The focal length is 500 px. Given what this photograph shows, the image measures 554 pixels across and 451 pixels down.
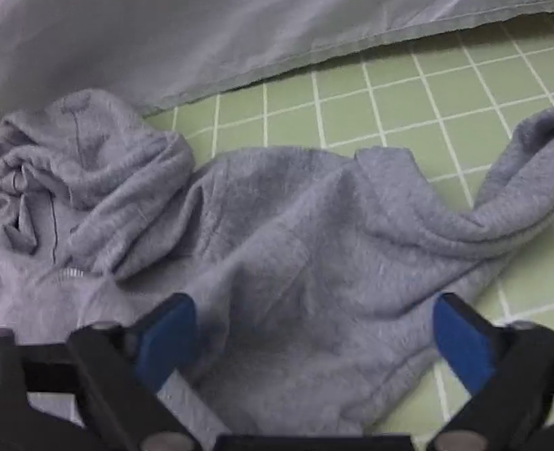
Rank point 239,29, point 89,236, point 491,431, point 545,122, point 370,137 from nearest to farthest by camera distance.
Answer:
point 491,431 < point 545,122 < point 89,236 < point 370,137 < point 239,29

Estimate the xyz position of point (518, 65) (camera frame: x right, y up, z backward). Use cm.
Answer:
(16.8, 11.0, -30.8)

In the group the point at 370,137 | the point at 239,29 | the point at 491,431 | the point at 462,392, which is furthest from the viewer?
the point at 239,29

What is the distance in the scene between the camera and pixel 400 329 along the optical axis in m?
0.217

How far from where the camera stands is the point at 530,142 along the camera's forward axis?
24.0 cm

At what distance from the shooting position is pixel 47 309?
0.202 m

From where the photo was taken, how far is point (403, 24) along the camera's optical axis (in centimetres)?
32.8

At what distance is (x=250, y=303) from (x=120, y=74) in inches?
10.32

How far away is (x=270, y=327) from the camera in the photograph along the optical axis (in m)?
0.222

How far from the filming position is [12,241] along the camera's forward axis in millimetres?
325

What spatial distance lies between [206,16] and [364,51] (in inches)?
4.93

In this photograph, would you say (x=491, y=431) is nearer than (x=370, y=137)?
Yes

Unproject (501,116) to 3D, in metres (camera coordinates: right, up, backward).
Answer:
(0.140, 0.067, -0.286)

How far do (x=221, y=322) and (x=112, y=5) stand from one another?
25.7 centimetres

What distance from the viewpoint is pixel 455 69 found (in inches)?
12.80

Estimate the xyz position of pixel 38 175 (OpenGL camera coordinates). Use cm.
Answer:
(-18.4, 3.4, -35.3)

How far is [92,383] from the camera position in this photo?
0.245 feet

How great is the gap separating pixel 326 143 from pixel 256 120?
0.208ft

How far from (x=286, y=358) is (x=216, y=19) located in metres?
0.253

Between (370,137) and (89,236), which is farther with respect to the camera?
(370,137)

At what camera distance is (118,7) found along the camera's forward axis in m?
0.335

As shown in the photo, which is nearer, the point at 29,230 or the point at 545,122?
the point at 545,122

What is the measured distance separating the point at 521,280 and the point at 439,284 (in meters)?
0.044
